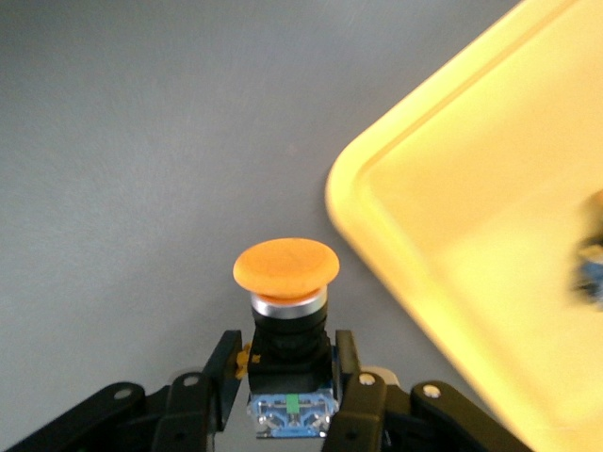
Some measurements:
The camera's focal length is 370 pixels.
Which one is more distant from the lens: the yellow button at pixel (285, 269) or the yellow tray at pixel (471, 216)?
The yellow tray.

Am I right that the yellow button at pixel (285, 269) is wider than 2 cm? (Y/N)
Y.

